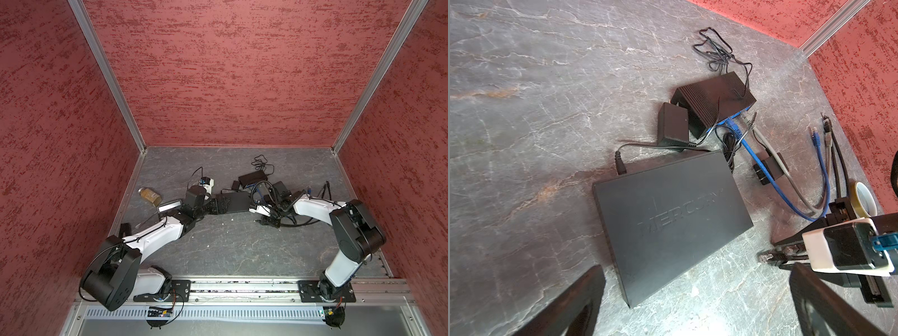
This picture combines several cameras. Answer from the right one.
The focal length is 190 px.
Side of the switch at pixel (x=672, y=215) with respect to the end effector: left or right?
With the gripper as reference, the switch at pixel (x=672, y=215) sits to the left.
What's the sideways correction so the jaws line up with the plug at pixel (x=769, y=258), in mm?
The left-right offset of the plug at pixel (x=769, y=258) with respect to the end effector is 104 mm right.
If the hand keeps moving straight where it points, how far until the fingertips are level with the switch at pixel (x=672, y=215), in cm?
Moving straight along its axis, the tool tip reaches the level of the switch at pixel (x=672, y=215) after 8.9 cm.
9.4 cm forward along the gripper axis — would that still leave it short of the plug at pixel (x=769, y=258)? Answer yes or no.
yes
